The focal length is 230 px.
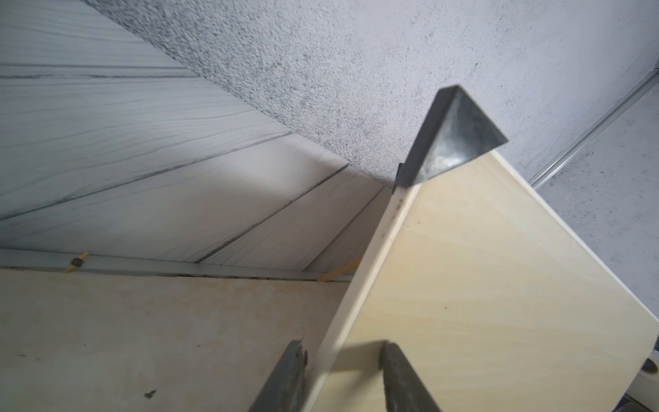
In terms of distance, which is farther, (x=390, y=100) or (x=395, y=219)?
(x=390, y=100)

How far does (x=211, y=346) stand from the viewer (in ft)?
0.987

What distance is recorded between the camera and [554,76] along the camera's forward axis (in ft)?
1.651

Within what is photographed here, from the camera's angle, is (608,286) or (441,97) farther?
(608,286)

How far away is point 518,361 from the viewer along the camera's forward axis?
13.7cm

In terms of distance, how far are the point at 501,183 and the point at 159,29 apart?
28.5 centimetres

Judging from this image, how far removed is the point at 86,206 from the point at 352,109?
0.345m

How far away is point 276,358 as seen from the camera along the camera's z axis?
0.346 metres

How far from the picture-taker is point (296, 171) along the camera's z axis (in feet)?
1.196

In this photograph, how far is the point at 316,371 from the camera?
0.273 feet

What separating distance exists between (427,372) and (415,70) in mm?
374

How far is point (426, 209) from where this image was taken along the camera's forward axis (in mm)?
83

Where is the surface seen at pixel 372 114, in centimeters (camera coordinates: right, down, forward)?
(5.6, -15.3, 36.3)

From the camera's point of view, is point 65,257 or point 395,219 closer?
point 395,219

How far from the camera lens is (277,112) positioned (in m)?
0.294

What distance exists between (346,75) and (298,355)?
316 millimetres

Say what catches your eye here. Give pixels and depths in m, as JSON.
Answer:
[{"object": "black corner cap", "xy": [449, 142], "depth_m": 0.073}]

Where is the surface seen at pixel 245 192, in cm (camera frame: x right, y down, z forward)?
(-13.7, -3.5, 34.6)
